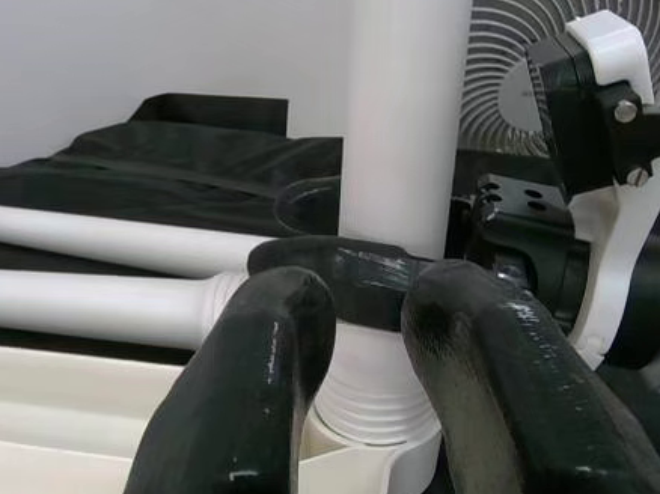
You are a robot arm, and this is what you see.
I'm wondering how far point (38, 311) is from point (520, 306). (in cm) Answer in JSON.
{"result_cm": 28.5}
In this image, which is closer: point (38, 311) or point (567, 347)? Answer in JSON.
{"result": "point (567, 347)"}
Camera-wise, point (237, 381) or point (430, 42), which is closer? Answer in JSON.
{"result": "point (237, 381)"}
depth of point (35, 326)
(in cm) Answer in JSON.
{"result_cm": 30.9}
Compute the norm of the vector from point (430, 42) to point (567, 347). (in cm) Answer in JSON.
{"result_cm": 12.8}
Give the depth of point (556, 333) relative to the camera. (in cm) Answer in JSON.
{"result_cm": 7.3}
